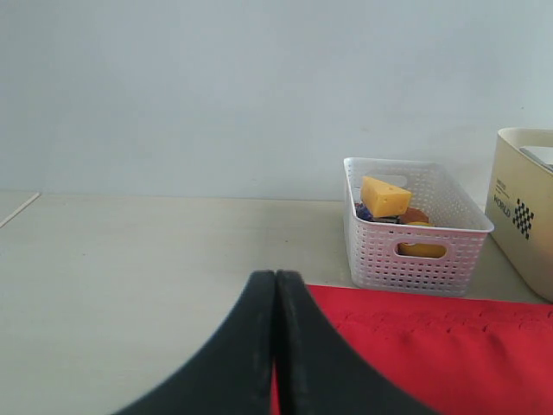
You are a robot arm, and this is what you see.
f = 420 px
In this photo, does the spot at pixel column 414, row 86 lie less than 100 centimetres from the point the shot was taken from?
yes

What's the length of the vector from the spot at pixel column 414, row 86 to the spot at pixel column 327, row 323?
58 centimetres

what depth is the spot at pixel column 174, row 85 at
61 centimetres

